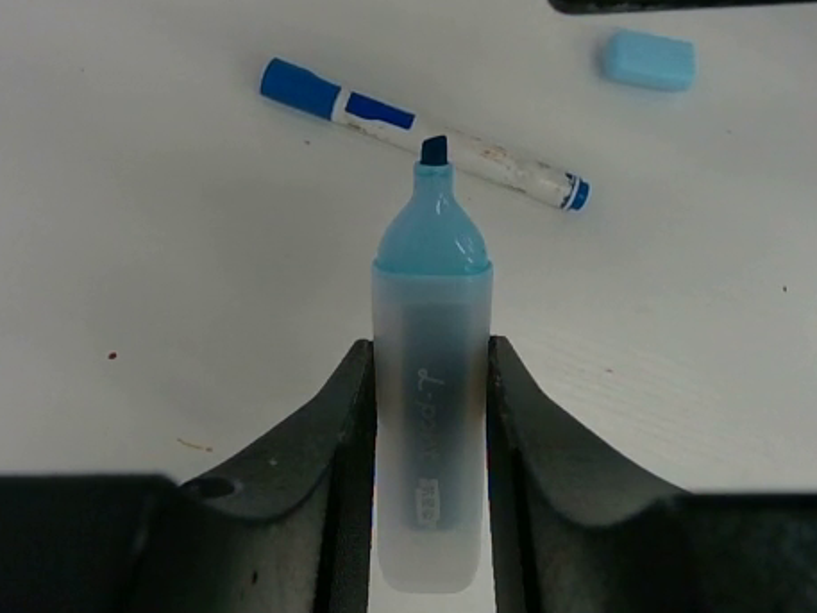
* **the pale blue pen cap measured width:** 24 millimeters
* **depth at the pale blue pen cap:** 319 millimeters
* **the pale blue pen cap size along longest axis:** 46 millimeters
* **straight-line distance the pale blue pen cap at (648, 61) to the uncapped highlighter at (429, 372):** 236 millimeters
